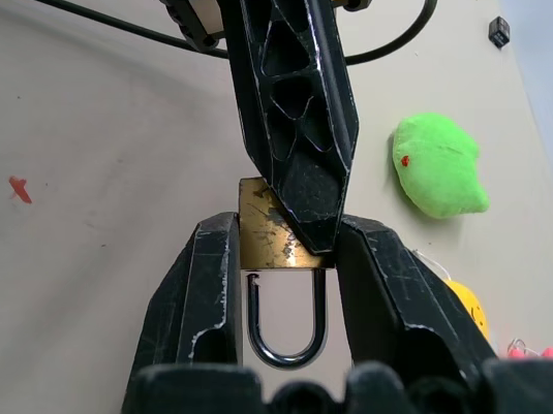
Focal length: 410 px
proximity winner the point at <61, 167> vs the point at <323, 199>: the point at <323, 199>
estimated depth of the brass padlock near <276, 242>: 4.2 inches
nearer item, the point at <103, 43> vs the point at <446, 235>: the point at <103, 43>
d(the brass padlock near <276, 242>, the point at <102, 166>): 5.9 inches
